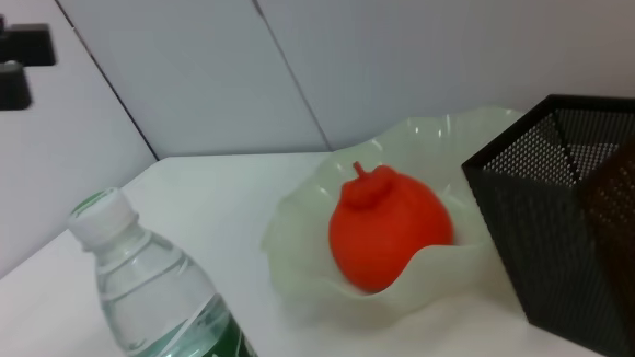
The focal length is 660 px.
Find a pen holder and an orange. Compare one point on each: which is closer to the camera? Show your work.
Pen holder: pixel (569, 225), depth ≈ 29.9 cm
Orange: pixel (389, 225), depth ≈ 45.3 cm
Depths: 29.9 < 45.3
Closer to the camera: pen holder
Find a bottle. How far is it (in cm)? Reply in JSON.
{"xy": [181, 346], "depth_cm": 35.1}
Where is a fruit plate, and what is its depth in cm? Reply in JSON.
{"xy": [296, 269], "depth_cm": 47.8}
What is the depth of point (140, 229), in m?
0.356
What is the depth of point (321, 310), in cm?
48.9
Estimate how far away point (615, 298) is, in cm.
30.6
